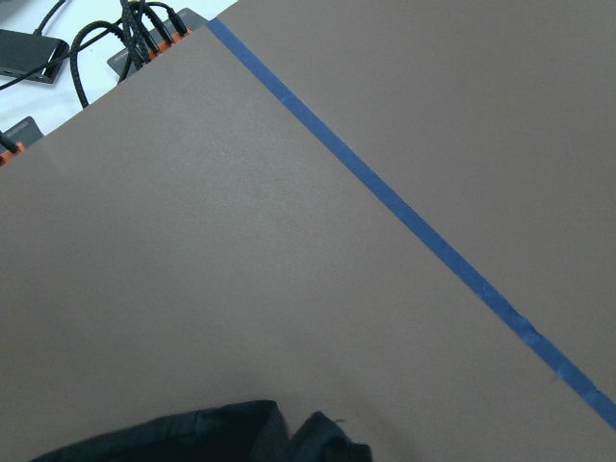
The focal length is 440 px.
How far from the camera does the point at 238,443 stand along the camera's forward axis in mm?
215

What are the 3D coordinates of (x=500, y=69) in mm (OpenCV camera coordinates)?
(125, -105, 292)

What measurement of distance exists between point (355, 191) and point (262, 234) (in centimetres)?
6.2

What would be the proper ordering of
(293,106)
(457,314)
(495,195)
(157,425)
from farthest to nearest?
(293,106), (495,195), (457,314), (157,425)

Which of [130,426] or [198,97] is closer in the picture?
[130,426]

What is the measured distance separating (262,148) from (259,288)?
0.089 meters

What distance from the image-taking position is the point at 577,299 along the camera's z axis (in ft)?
0.789

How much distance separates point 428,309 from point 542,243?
7.6cm

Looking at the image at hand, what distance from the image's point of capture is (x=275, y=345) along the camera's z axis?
23.9cm

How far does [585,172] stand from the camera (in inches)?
10.42

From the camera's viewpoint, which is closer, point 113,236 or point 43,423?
point 43,423

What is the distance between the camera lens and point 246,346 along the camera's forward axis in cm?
23.9

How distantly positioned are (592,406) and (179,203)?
0.249m

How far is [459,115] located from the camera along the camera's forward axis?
0.923 feet

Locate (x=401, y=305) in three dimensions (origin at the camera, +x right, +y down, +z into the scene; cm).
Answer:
(5.1, 4.2, 24.4)

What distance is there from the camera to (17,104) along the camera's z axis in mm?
405

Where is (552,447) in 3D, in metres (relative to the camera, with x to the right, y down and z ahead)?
(0.120, 0.107, 0.218)

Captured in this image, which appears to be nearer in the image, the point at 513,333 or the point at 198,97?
the point at 513,333

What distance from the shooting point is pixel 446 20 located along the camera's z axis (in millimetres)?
307

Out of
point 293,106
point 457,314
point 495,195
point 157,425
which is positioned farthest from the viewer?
point 293,106

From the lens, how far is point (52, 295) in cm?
25.3

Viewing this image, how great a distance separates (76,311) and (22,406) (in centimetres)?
5.4

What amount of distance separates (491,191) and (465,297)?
67 millimetres
